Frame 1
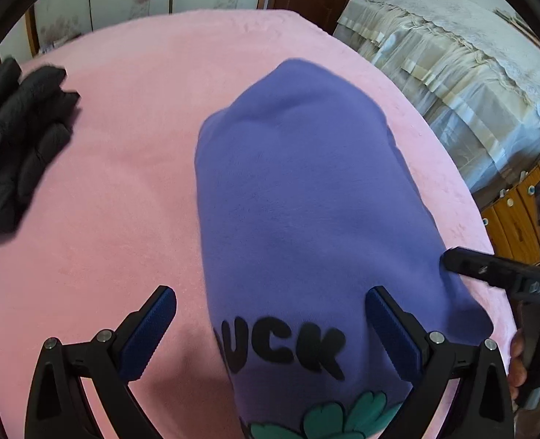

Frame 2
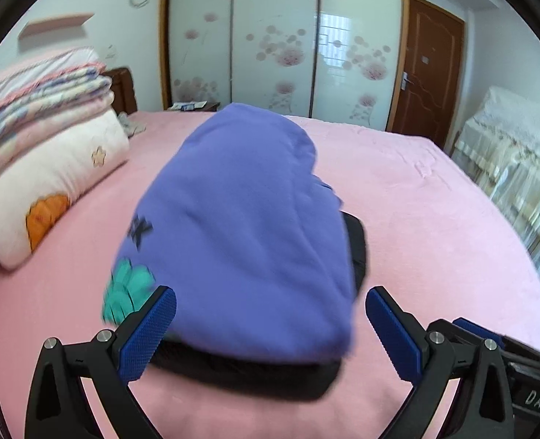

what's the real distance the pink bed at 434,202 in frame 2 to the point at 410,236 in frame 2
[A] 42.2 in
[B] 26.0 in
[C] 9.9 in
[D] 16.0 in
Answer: [C]
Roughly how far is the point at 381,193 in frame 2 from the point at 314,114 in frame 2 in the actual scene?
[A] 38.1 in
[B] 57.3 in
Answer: [B]
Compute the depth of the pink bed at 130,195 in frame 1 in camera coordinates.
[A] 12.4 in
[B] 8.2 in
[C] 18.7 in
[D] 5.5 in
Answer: [B]
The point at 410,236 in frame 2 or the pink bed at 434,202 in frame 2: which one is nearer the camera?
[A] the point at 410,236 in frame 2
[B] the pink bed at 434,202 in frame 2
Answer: [A]
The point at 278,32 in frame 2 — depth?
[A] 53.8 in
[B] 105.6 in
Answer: [A]
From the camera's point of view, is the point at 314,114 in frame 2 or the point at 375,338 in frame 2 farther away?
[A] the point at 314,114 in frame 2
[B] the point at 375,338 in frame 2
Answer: [A]
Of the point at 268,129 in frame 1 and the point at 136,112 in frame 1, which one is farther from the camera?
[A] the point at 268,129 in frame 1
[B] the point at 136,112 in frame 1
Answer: [B]
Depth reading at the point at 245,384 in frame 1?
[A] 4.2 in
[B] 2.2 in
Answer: [A]
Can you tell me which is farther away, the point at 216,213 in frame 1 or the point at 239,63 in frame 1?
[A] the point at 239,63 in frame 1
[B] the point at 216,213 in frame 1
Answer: [A]
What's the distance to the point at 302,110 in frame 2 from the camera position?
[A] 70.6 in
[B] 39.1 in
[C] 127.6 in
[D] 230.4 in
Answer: [A]
